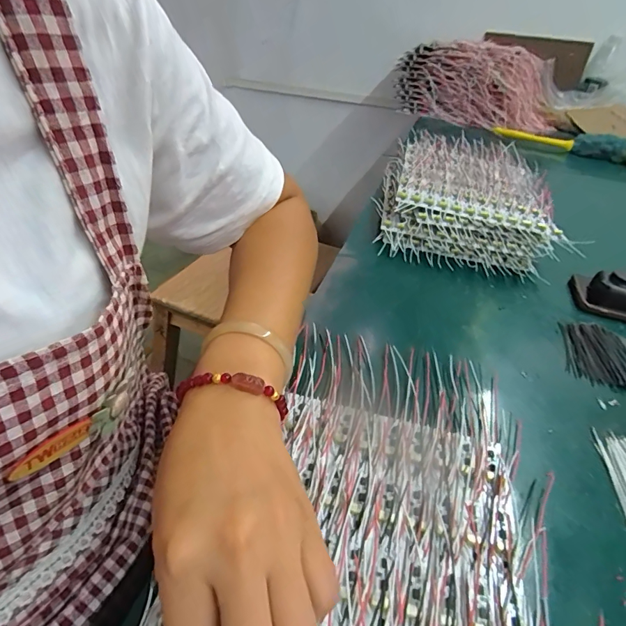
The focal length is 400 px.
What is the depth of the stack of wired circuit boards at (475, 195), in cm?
62.3
